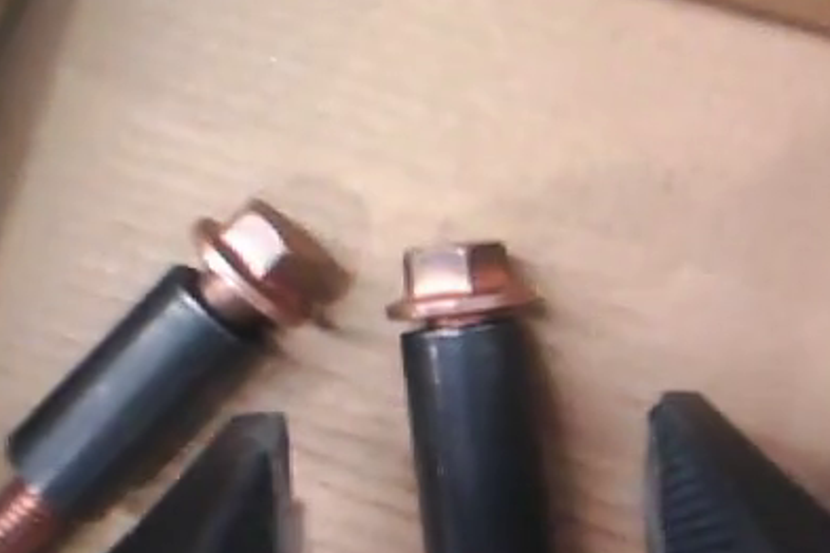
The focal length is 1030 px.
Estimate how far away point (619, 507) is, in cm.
15.0
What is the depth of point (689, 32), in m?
0.156
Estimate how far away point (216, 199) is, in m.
0.161
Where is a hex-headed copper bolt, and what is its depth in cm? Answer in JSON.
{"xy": [189, 340], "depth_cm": 13.9}
